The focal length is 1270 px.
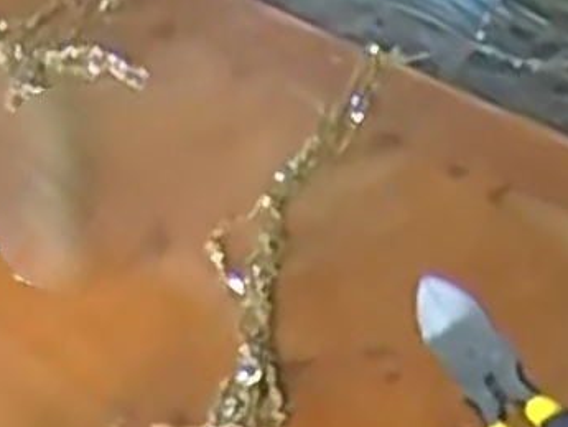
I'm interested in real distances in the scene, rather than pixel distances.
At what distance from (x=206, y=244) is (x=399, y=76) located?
210 mm

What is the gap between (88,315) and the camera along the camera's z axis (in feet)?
2.078

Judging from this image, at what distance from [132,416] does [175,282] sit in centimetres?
10.5

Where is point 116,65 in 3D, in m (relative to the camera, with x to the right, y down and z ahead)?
(-0.111, -0.097, 0.841)

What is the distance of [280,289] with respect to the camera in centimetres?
64.6

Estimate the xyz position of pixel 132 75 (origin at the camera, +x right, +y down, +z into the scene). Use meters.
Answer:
(-0.099, -0.091, 0.838)

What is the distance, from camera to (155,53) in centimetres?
86.8

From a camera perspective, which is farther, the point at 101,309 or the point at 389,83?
the point at 389,83

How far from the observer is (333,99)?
80.6cm

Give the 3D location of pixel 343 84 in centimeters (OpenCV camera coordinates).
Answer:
(3.8, -8.2, 81.8)

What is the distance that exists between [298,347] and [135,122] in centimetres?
23.3

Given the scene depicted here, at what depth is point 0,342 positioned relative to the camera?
2.047ft

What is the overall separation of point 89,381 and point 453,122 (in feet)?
1.031

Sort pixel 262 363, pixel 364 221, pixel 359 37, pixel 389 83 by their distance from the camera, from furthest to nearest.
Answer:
pixel 359 37 > pixel 389 83 > pixel 364 221 > pixel 262 363

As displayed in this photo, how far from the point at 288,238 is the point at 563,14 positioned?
0.370 m

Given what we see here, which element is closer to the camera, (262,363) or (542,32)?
(262,363)

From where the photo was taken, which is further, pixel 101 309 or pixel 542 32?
pixel 542 32

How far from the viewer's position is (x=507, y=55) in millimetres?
894

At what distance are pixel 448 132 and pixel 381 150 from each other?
0.151 feet

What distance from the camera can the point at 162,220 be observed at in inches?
27.49

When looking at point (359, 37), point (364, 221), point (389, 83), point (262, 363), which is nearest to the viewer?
point (262, 363)

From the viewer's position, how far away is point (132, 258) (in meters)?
0.680

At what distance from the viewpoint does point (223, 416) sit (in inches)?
22.44
